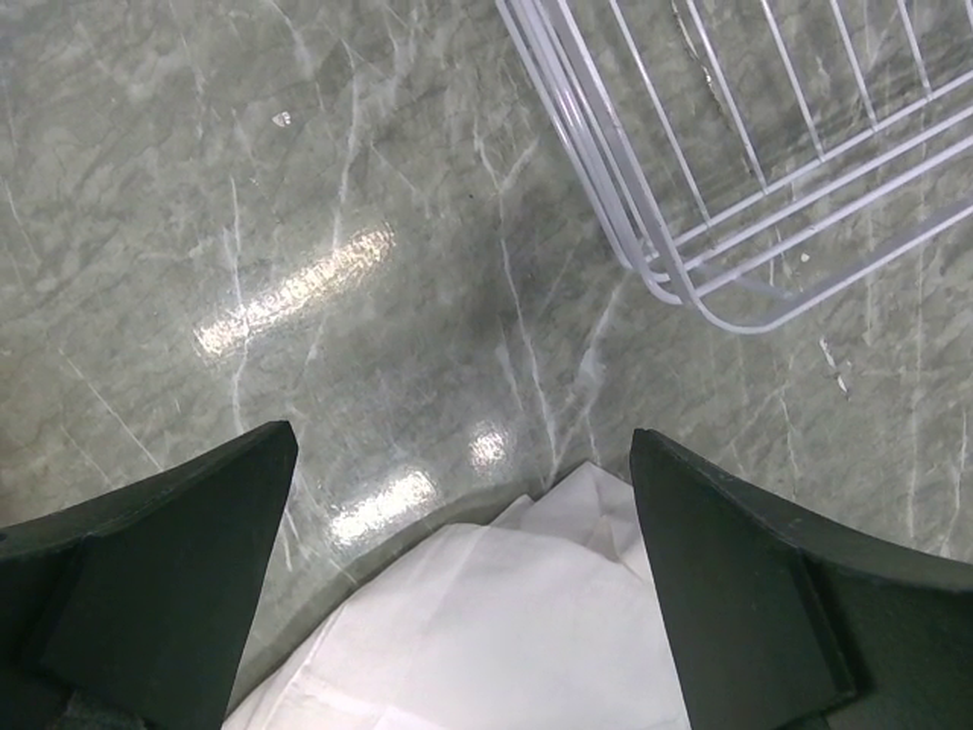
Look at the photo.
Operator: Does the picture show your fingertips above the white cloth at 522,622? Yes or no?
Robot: yes
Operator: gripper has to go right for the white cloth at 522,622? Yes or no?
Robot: yes
